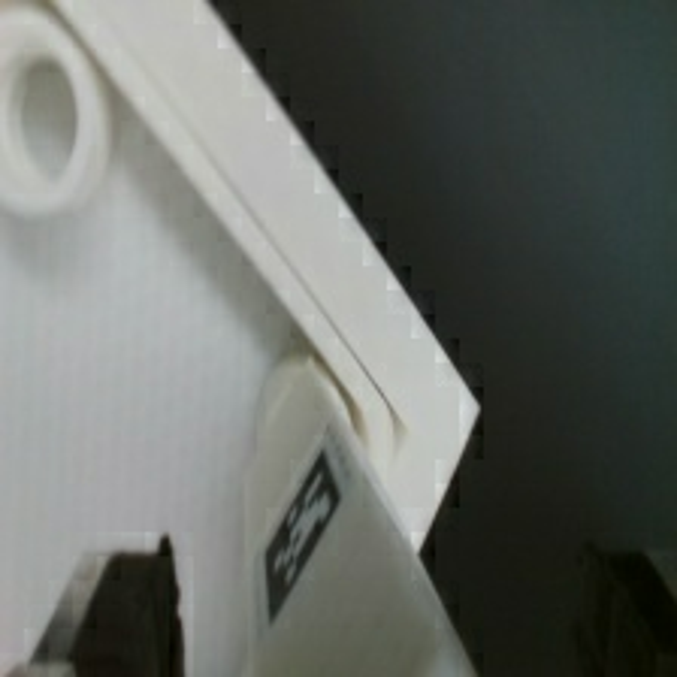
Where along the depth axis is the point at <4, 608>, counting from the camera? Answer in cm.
It's 17.1 cm away.
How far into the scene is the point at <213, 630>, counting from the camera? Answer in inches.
The point at <213, 630> sits about 7.4 in away.
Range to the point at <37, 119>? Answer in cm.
It's 15.6 cm away.
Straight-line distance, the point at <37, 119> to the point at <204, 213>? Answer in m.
About 0.054 m apart.
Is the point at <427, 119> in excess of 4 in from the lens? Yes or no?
yes
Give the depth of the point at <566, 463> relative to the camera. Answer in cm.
22.0 cm.
